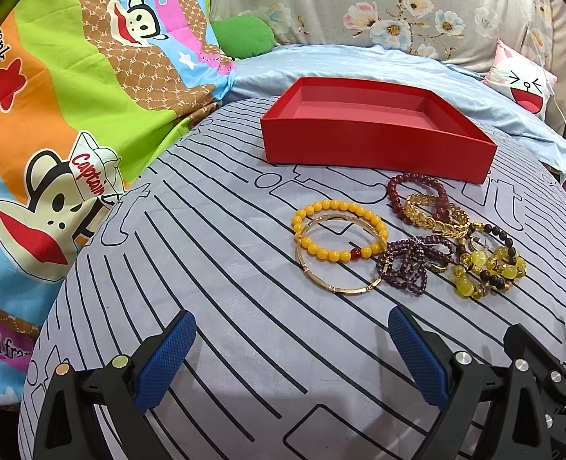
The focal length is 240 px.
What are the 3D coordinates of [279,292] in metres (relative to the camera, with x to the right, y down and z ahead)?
(-0.002, 0.038, 0.142)

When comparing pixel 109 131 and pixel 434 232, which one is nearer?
pixel 434 232

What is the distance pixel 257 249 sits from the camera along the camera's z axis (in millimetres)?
167

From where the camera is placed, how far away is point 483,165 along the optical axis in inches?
6.89

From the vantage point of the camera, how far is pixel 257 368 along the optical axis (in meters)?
0.110

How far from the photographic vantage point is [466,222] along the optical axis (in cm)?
14.5

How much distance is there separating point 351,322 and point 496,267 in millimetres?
113

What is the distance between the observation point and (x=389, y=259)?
0.144 meters

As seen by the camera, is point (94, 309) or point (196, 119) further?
point (196, 119)

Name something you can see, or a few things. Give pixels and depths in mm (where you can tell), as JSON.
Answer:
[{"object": "empty red box", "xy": [376, 130], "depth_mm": 190}, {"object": "dark red bead bracelet", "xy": [415, 191]}, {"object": "colourful cartoon blanket", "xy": [55, 122]}, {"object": "purple bead bracelet", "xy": [407, 263]}, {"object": "thin gold bangle", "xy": [337, 287]}, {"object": "green cushion", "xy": [243, 36], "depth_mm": 833}]

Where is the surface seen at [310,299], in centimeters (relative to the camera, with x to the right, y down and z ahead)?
(1.6, 4.1, 13.7)

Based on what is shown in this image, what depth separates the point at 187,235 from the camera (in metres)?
0.183

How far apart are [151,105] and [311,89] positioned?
294mm

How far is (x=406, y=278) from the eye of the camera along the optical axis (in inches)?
5.22

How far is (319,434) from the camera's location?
0.082 meters

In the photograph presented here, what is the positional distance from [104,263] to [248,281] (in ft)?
0.450

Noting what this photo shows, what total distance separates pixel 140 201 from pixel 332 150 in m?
0.202
